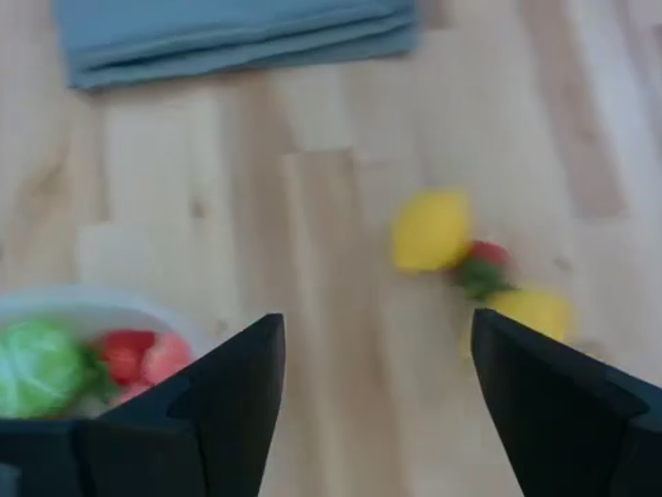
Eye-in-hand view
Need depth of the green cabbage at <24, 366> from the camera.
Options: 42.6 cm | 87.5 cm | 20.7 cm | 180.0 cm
20.7 cm

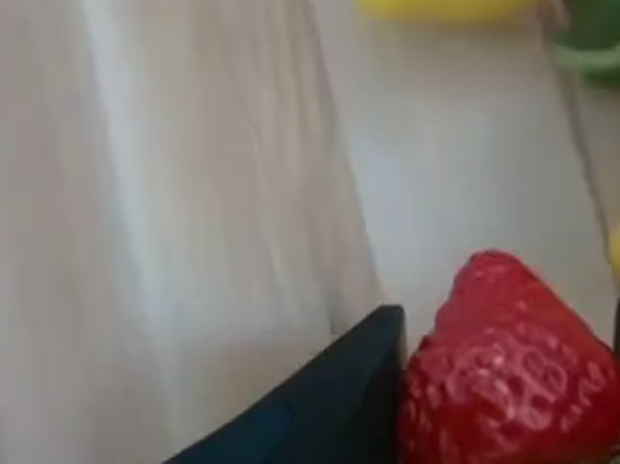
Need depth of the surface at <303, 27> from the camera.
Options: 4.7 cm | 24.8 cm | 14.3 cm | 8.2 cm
14.3 cm

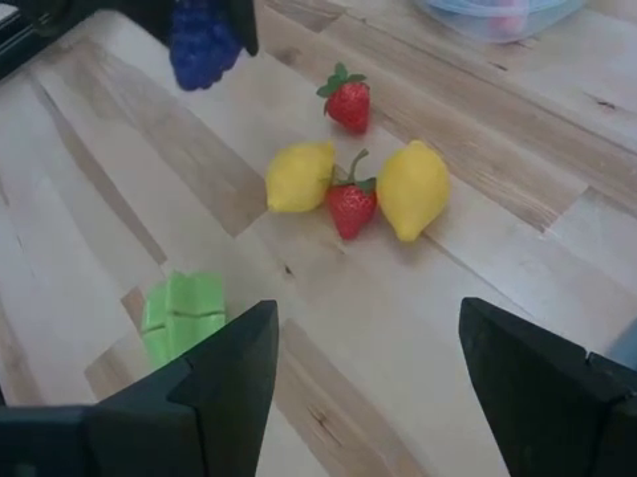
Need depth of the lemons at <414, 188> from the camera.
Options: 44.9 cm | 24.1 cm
24.1 cm

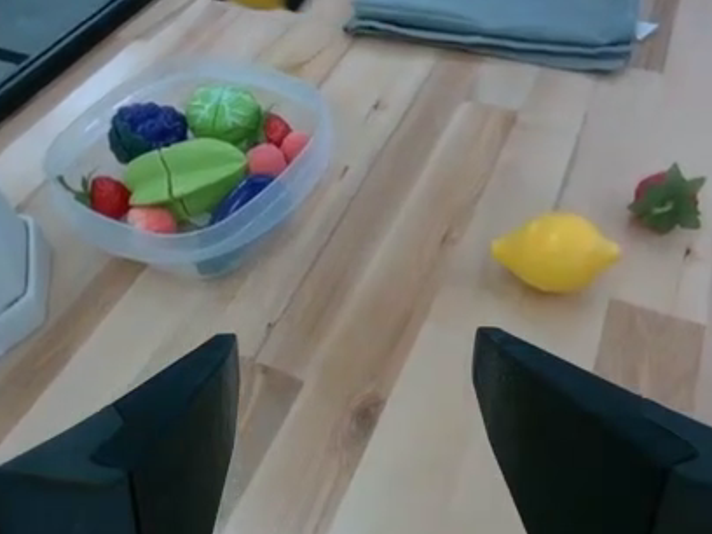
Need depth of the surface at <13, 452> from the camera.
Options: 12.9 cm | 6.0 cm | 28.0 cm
28.0 cm

